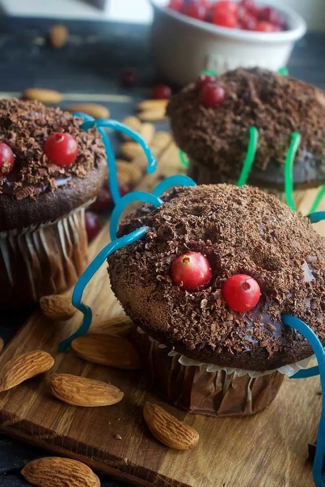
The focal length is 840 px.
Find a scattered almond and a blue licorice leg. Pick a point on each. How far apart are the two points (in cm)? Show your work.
Scattered almond: at (83, 391), depth ≈ 29.6 cm
Blue licorice leg: at (89, 276), depth ≈ 29.0 cm
Gap in the image plane ≈ 4.1 cm
Depth gap = 29.6 - 29.0 = 0.6 cm
Straight-line distance = sqrt(gap in the image plane^2 + depth gap^2) = sqrt(4.1^2 + 0.6^2) = 4.1 cm
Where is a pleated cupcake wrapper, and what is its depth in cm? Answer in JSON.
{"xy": [237, 372], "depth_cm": 28.2}
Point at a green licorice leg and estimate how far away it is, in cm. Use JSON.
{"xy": [290, 169], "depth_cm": 36.5}
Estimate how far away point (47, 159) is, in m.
0.314
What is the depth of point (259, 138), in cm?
37.4
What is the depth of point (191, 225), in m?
0.289
